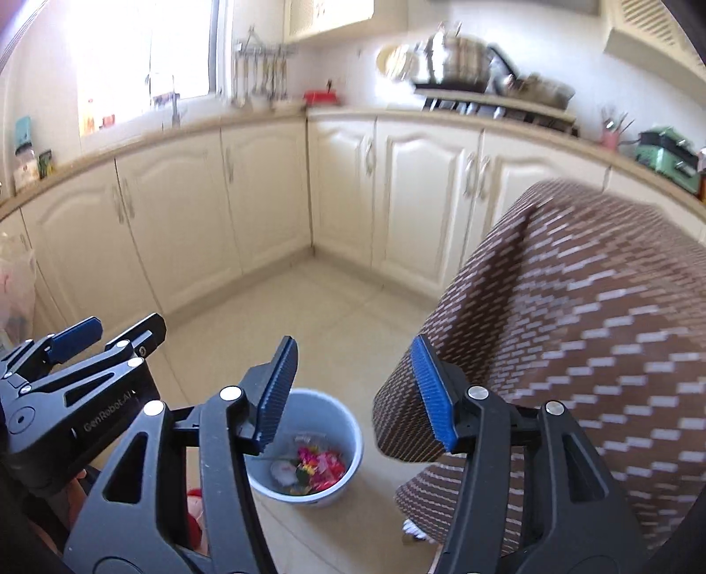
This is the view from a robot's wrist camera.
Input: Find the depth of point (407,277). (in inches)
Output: about 44.3 in
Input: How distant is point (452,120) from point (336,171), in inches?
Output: about 22.6 in
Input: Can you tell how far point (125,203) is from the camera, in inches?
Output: about 26.5 in
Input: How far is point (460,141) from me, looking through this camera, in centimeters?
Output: about 73.7 cm
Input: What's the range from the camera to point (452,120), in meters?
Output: about 0.719 m
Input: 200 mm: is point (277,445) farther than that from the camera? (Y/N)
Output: Y
